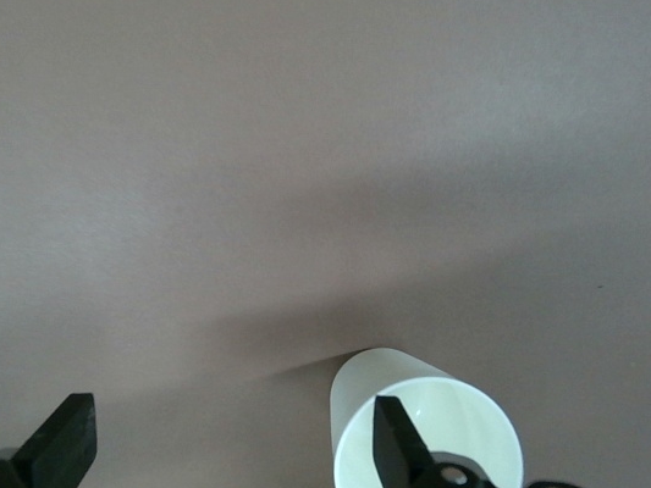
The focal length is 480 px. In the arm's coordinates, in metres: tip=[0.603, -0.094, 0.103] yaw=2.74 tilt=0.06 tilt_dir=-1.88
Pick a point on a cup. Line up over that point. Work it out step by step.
Cup: pixel (457, 420)
Going straight down, the gripper lands at: (247, 346)
Error right in the image ~ 0.112 m
Error up in the image ~ -0.035 m
Image right, in the arm's axes = (cos(yaw), sin(yaw)) = (cos(2.74), sin(2.74)) = (-0.920, 0.391)
Image up, in the arm's axes = (-sin(yaw), cos(yaw)) = (-0.391, -0.920)
Move = error right * image right + error up * image up = 0.112 * (-0.920, 0.391) + (-0.035) * (-0.391, -0.920) = (-0.089, 0.076) m
Target = tip + move = (0.603, -0.094) + (-0.089, 0.076) = (0.514, -0.018) m
Distance to move = sqrt((-0.089)**2 + 0.076**2) = 0.117 m
Lined up before moving (within 0.02 m)? 0.117 >= 0.02, so no
